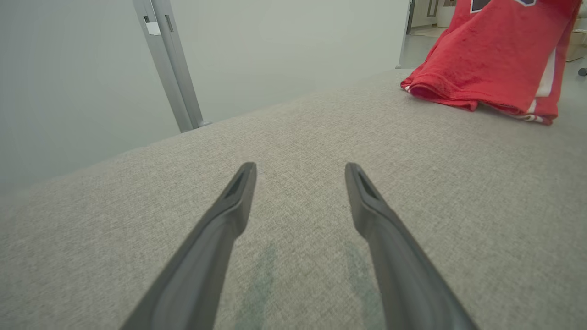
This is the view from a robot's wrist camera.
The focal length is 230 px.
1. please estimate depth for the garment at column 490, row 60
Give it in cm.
27.7 cm
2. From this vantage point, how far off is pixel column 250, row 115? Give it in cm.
32.7 cm
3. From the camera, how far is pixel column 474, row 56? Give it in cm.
28.4 cm
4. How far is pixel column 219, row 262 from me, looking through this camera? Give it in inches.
2.6 in
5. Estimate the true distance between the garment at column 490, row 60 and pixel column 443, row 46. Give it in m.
0.063 m
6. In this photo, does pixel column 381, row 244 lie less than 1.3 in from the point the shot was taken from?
nope
